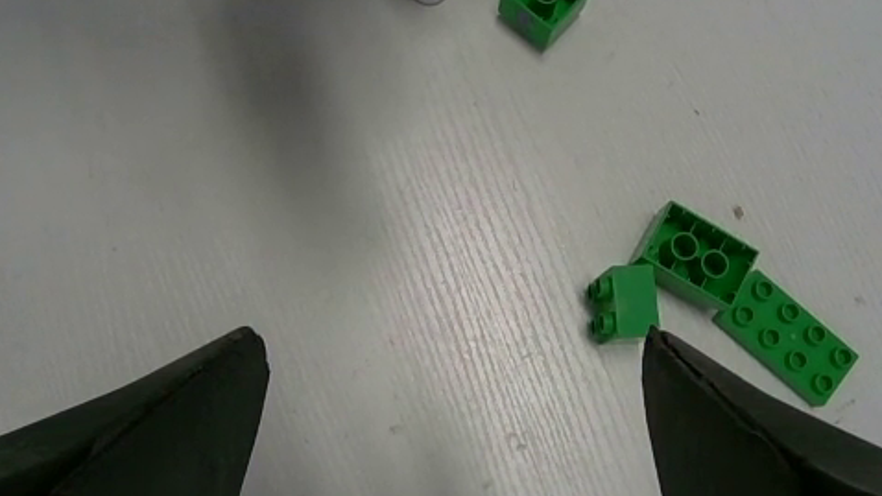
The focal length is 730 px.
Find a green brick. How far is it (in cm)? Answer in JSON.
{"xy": [792, 343], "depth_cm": 33.9}
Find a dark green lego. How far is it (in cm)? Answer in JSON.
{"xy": [543, 2], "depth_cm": 35.0}
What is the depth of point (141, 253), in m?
0.329
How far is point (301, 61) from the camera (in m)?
0.355
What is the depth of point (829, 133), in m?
0.374
